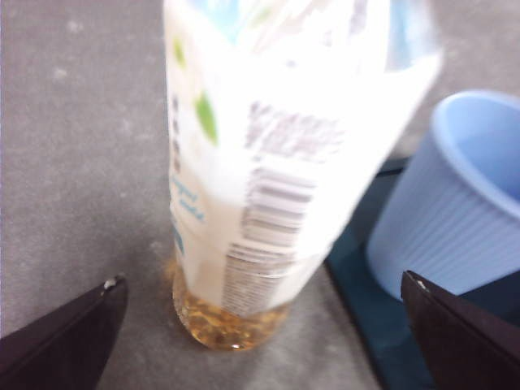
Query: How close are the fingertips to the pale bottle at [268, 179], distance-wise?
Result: 2.0in
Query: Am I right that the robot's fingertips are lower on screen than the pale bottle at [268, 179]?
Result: yes
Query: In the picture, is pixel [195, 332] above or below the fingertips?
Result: below
